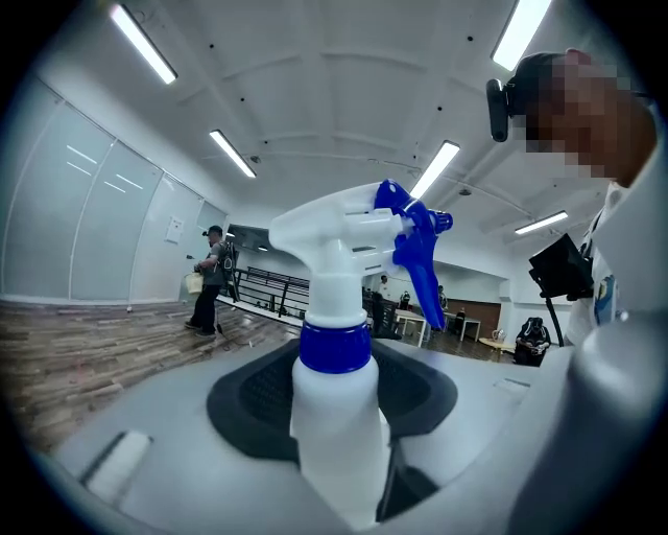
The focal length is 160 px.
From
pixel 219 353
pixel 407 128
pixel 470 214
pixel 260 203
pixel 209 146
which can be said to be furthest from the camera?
pixel 260 203

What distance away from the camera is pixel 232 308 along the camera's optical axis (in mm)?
3412

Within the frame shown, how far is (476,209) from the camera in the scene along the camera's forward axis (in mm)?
2748

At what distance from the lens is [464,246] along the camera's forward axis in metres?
3.185

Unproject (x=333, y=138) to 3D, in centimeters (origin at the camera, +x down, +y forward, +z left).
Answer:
(-229.5, 241.9, -1.1)

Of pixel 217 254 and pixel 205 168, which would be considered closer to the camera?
pixel 217 254

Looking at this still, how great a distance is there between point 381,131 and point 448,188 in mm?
1824

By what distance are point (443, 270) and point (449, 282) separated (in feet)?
1.563

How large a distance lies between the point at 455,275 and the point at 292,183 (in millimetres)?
5814

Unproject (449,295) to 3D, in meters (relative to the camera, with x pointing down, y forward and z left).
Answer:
(1.028, 4.528, -3.895)

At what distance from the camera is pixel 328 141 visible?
8.213 feet

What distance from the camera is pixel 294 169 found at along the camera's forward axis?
3259 millimetres

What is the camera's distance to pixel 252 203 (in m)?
3.903

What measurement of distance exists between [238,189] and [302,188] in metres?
1.861

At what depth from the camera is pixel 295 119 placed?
212.1 centimetres

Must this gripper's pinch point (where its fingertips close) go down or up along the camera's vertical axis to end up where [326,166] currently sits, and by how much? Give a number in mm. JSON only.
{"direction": "up", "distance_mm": 2136}

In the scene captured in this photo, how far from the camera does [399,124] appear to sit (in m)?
1.835

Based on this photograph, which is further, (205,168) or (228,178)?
(228,178)

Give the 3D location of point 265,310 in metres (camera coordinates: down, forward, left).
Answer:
(1.186, 3.763, 1.716)

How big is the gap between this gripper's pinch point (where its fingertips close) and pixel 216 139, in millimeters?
3025

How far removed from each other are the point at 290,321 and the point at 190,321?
2.067 metres

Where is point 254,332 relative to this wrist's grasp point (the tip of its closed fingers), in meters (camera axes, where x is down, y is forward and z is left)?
(1.154, 2.378, 1.396)

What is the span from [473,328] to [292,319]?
18.481ft

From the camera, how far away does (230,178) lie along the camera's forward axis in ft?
11.076

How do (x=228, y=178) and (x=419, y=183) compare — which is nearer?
(x=419, y=183)

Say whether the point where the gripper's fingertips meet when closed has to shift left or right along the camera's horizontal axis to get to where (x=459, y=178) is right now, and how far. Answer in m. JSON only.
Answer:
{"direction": "right", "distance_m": 2.344}

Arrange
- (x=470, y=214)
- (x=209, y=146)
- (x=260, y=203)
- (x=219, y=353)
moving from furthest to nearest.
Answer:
(x=260, y=203)
(x=470, y=214)
(x=209, y=146)
(x=219, y=353)
